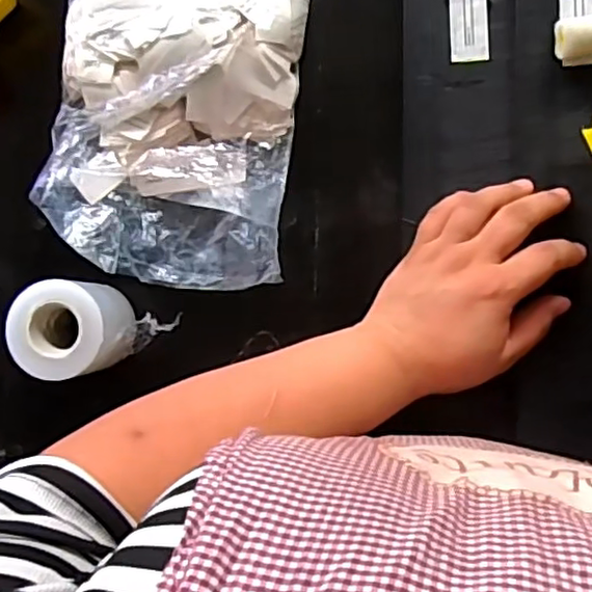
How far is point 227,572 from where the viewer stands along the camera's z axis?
0.663 ft

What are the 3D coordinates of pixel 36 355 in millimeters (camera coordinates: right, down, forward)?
(-163, 37, 416)

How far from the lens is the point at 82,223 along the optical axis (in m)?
0.45

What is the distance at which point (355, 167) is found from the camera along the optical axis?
0.46 meters

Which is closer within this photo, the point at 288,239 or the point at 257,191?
the point at 257,191

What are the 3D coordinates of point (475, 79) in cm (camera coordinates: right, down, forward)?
(12.4, -15.0, 45.3)

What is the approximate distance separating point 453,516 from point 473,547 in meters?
0.02

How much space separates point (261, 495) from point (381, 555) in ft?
0.15

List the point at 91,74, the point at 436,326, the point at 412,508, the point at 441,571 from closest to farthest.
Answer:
the point at 441,571 < the point at 412,508 < the point at 436,326 < the point at 91,74

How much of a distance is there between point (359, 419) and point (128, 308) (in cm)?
18.6

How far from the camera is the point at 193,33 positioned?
1.422ft

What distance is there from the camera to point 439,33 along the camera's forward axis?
0.46 m

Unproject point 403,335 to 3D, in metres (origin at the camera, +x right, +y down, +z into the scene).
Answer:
(0.066, 0.025, 0.408)

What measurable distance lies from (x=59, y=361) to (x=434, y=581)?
0.931 ft

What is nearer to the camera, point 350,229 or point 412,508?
point 412,508

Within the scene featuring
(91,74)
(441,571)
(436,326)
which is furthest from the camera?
(91,74)

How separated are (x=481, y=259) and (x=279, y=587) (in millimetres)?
263

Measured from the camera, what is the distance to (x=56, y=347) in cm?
43.0

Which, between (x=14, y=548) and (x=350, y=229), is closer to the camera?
(x=14, y=548)

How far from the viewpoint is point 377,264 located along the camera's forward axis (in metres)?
0.46

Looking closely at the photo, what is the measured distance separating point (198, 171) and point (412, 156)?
151 mm

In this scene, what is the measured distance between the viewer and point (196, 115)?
1.485 feet

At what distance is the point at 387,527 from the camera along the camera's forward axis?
0.23m
